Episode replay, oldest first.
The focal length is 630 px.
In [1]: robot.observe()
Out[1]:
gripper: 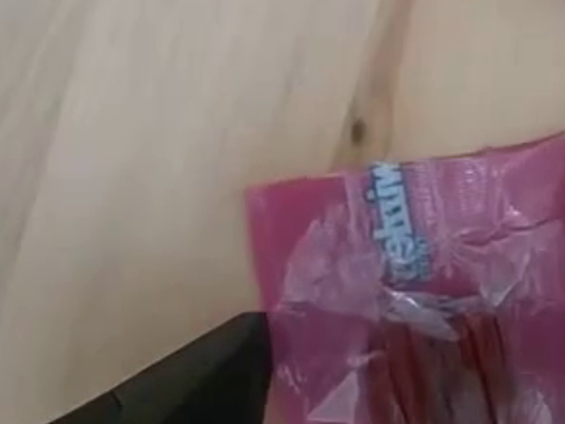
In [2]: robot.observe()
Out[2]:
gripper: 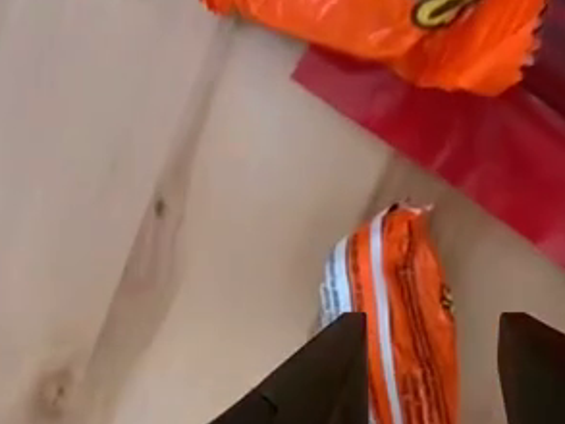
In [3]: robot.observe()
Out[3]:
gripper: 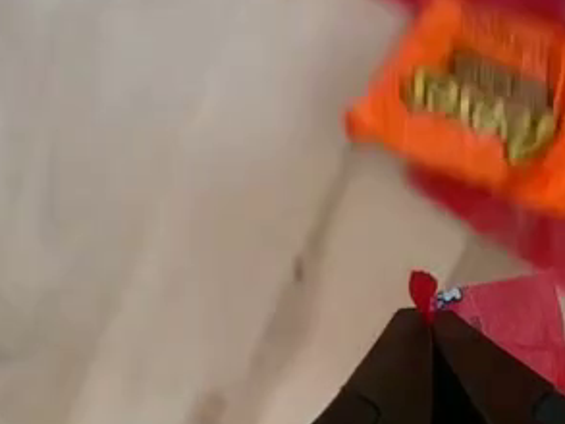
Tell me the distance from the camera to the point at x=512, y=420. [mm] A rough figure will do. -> approximately 63mm
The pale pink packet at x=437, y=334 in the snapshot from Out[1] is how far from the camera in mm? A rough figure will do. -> approximately 100mm
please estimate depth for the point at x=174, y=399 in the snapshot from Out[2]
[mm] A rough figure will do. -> approximately 161mm
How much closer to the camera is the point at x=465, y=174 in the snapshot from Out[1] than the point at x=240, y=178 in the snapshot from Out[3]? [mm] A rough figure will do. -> 101mm
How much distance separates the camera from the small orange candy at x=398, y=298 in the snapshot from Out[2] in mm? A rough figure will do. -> approximately 131mm
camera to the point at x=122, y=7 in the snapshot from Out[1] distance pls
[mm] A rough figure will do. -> approximately 104mm
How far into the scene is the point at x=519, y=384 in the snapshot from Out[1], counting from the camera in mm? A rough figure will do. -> approximately 99mm
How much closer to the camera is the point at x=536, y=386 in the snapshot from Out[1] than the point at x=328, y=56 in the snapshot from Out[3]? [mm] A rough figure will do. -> 92mm
